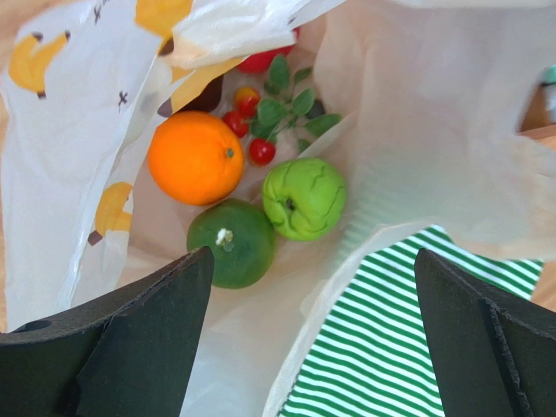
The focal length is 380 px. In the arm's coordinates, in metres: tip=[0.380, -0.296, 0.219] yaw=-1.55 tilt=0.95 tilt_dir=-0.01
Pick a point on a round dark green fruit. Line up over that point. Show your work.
Round dark green fruit: at (231, 227)
Where the gripper would land: (304, 249)
Error right in the image ~ -0.058 m
Error up in the image ~ 0.017 m
Image right, in the arm's axes = (cos(yaw), sin(yaw)) = (cos(-1.55), sin(-1.55)) = (0.021, -1.000)
Image up, in the arm's axes = (-sin(yaw), cos(yaw)) = (1.000, 0.021)
Move = error right * image right + error up * image up = -0.058 * (0.021, -1.000) + 0.017 * (1.000, 0.021) = (0.016, 0.058) m
Target = tip + move = (0.380, -0.296) + (0.016, 0.058) = (0.396, -0.238) m
Distance to move = sqrt(0.016**2 + 0.058**2) = 0.060 m
Lined up already (within 0.02 m)? 0.060 >= 0.02, so no
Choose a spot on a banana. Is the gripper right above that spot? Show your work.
Banana: at (30, 61)
Where the gripper would land: (304, 249)
Error right in the image ~ -0.179 m
Error up in the image ~ 0.120 m
Image right, in the arm's axes = (cos(yaw), sin(yaw)) = (cos(-1.55), sin(-1.55)) = (0.021, -1.000)
Image up, in the arm's axes = (-sin(yaw), cos(yaw)) = (1.000, 0.021)
Move = error right * image right + error up * image up = -0.179 * (0.021, -1.000) + 0.120 * (1.000, 0.021) = (0.116, 0.182) m
Target = tip + move = (0.380, -0.296) + (0.116, 0.182) = (0.496, -0.114) m
Distance to move = sqrt(0.116**2 + 0.182**2) = 0.216 m
Lined up (within 0.02 m)? 0.216 >= 0.02, so no
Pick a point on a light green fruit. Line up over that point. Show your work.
Light green fruit: at (303, 189)
Where the gripper would land: (304, 249)
Error right in the image ~ -0.002 m
Error up in the image ~ 0.047 m
Image right, in the arm's axes = (cos(yaw), sin(yaw)) = (cos(-1.55), sin(-1.55)) = (0.021, -1.000)
Image up, in the arm's axes = (-sin(yaw), cos(yaw)) = (1.000, 0.021)
Move = error right * image right + error up * image up = -0.002 * (0.021, -1.000) + 0.047 * (1.000, 0.021) = (0.047, 0.003) m
Target = tip + move = (0.380, -0.296) + (0.047, 0.003) = (0.427, -0.293) m
Distance to move = sqrt(0.047**2 + 0.003**2) = 0.047 m
Lined up already (within 0.02 m)? 0.047 >= 0.02, so no
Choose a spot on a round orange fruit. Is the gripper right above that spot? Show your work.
Round orange fruit: at (196, 152)
Where the gripper would land: (304, 249)
Error right in the image ~ -0.083 m
Error up in the image ~ 0.073 m
Image right, in the arm's axes = (cos(yaw), sin(yaw)) = (cos(-1.55), sin(-1.55)) = (0.021, -1.000)
Image up, in the arm's axes = (-sin(yaw), cos(yaw)) = (1.000, 0.021)
Move = error right * image right + error up * image up = -0.083 * (0.021, -1.000) + 0.073 * (1.000, 0.021) = (0.071, 0.085) m
Target = tip + move = (0.380, -0.296) + (0.071, 0.085) = (0.451, -0.211) m
Distance to move = sqrt(0.071**2 + 0.085**2) = 0.111 m
Lined up (within 0.02 m)? 0.111 >= 0.02, so no
